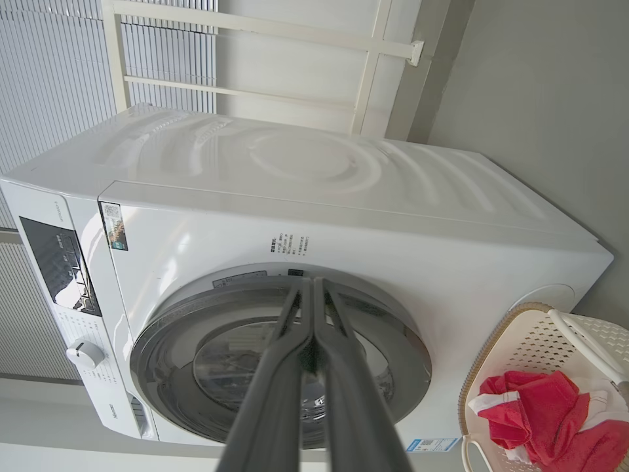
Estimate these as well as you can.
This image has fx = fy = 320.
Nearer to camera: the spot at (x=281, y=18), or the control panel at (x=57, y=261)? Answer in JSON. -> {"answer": "control panel at (x=57, y=261)"}
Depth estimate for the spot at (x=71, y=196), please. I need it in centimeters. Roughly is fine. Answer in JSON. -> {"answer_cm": 36}
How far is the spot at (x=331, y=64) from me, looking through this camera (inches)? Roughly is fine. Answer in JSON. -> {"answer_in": 43}
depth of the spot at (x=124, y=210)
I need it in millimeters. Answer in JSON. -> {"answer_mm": 373}
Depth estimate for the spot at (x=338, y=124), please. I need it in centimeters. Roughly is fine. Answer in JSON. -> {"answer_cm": 121}
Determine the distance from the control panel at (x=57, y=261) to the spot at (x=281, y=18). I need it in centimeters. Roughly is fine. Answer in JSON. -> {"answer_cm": 98}
